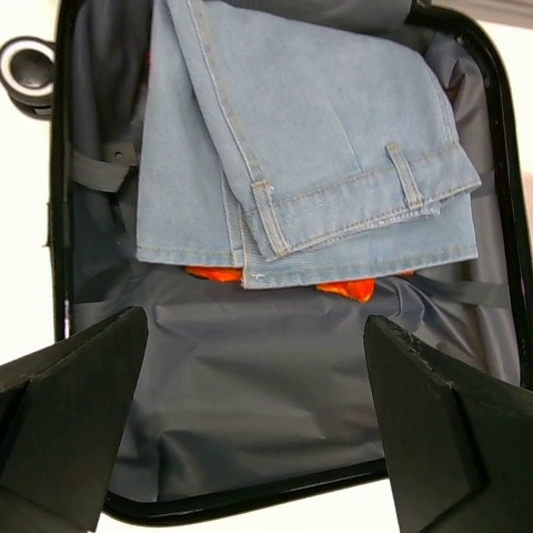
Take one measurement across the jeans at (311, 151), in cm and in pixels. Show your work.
Physical size ≈ 26.9 cm
Edge pixels: (143, 136), (474, 166)
Size in the image = sqrt((474 - 143)^2 + (166 - 136)^2) = 332 px
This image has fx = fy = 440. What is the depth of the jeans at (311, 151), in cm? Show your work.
Distance = focal length * physical size / size in the image = 440 * 26.9 / 332 = 35.7 cm
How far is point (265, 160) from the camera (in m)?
0.338
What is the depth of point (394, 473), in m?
0.110
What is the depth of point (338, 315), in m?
0.442
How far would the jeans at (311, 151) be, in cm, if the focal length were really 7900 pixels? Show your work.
Distance = focal length * physical size / size in the image = 7900 * 26.9 / 332 = 640.1 cm
